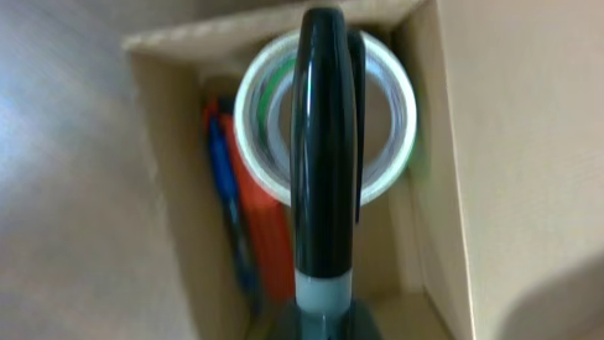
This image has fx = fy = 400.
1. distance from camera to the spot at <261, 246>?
Close to 28.1 centimetres.
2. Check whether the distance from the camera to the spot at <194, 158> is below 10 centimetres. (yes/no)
no
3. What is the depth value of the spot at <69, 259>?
29.8 centimetres, roughly.
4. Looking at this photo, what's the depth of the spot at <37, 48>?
Maybe 27.3 centimetres.
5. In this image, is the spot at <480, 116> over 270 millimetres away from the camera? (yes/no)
no
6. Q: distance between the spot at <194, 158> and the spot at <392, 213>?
Looks like 13.8 centimetres.
